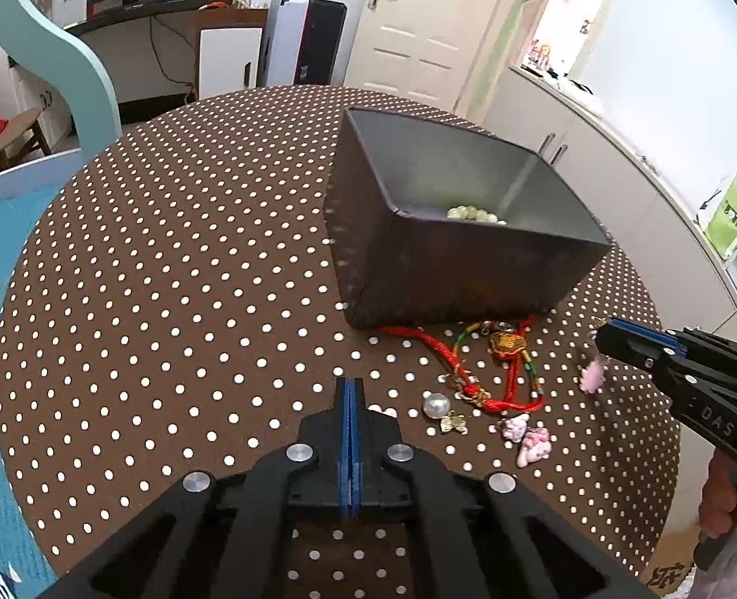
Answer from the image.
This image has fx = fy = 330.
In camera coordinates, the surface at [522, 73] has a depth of 932 millimeters.
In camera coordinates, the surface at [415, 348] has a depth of 157 millimeters.
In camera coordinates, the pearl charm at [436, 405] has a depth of 132 millimeters.
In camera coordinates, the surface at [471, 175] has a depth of 209 millimeters.
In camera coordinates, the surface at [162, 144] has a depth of 208 millimeters.
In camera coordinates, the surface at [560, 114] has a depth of 838 millimeters.
